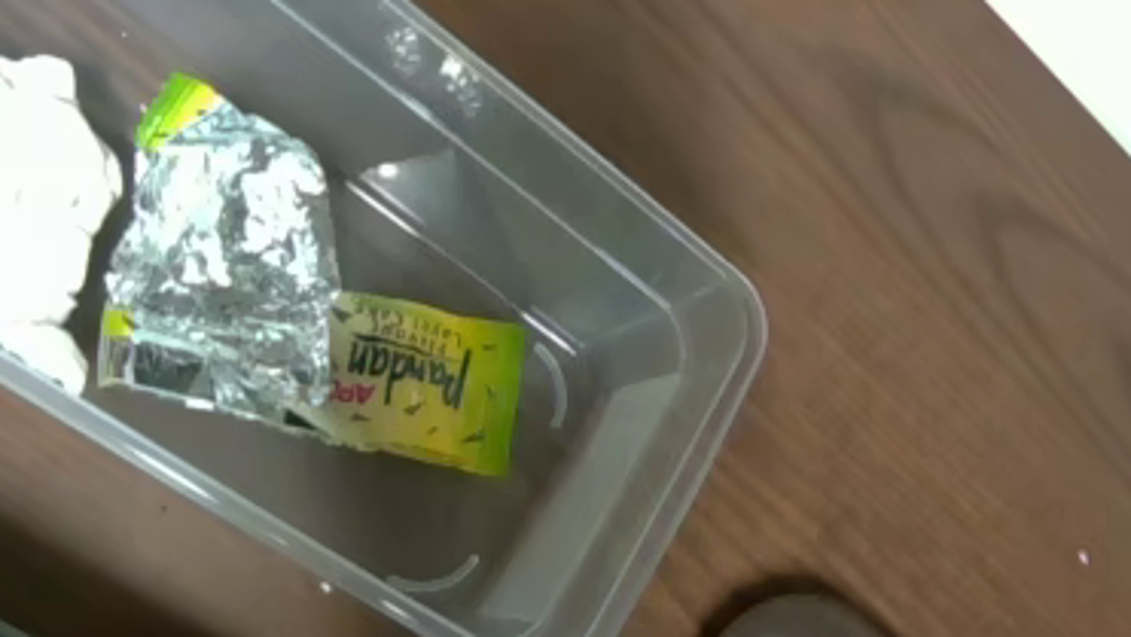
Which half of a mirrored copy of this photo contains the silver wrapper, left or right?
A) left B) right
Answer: B) right
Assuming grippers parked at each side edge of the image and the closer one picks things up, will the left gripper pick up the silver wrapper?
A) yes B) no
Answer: A) yes
